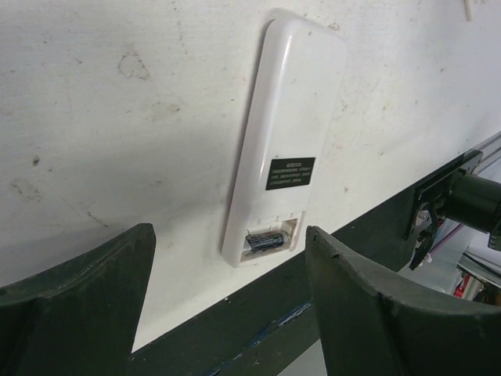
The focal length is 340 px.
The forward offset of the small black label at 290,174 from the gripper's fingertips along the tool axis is 4 centimetres.
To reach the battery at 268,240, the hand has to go right.
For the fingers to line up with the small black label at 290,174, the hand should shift 3 centimetres to the right.
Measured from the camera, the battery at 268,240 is 20 centimetres away.
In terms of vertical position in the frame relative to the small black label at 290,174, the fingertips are further down.
